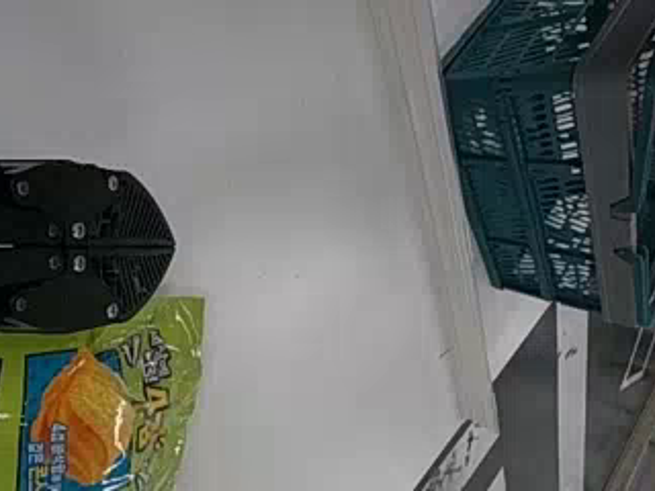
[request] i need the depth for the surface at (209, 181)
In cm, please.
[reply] 27.3 centimeters.
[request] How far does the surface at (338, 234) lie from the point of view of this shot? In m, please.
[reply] I'd estimate 0.360 meters.
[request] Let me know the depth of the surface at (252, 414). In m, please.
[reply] I'd estimate 0.335 meters.
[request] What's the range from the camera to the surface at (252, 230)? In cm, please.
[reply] About 30.2 centimeters.
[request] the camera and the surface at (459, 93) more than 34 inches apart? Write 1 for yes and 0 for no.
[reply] 0
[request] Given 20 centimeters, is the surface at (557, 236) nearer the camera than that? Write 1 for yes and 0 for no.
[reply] 0
